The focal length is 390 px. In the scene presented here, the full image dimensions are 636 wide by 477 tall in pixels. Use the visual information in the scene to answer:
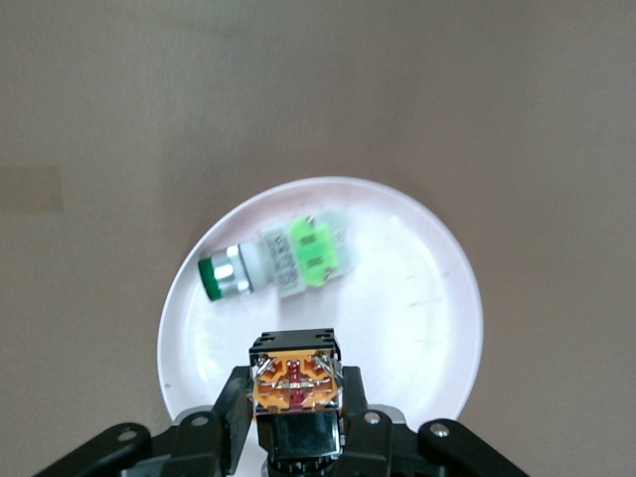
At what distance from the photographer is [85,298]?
0.201 metres

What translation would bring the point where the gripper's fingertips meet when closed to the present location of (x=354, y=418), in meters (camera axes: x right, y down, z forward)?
(0.020, -0.008, -0.047)

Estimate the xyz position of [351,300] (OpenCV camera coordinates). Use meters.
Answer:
(0.018, 0.035, 0.231)

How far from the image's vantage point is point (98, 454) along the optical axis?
100 millimetres

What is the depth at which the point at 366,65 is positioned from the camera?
0.225 meters

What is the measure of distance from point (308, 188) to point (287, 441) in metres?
0.122

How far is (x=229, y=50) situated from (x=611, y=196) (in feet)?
0.892

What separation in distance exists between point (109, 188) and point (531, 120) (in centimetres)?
25.9

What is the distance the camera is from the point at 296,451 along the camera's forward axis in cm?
14.1

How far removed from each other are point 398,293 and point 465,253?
2.05 inches

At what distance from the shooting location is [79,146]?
0.643ft

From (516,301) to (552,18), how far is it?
0.187 m

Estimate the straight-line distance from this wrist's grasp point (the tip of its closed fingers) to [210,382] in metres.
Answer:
0.075

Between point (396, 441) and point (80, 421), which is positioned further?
point (80, 421)

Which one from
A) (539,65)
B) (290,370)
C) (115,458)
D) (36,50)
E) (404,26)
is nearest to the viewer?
(115,458)

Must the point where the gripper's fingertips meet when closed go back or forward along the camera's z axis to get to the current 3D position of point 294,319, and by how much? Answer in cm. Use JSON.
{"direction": "forward", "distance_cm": 6.0}

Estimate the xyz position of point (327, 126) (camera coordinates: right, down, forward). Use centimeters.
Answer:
(0.4, -6.7, 22.2)

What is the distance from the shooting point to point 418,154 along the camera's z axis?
23.6 centimetres

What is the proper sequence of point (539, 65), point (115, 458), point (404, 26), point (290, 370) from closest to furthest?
point (115, 458) → point (290, 370) → point (404, 26) → point (539, 65)

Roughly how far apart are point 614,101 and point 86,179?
33.7 cm

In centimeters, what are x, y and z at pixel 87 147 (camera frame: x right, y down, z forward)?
(-12.0, -4.9, 19.7)

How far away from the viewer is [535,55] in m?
0.249

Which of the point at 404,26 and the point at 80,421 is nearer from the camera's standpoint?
the point at 80,421

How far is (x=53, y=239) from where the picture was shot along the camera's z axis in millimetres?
196

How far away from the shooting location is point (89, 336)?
0.203m

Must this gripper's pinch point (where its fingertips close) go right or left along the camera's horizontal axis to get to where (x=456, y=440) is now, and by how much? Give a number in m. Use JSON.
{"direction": "right", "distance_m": 0.047}

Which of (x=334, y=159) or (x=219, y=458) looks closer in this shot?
(x=219, y=458)
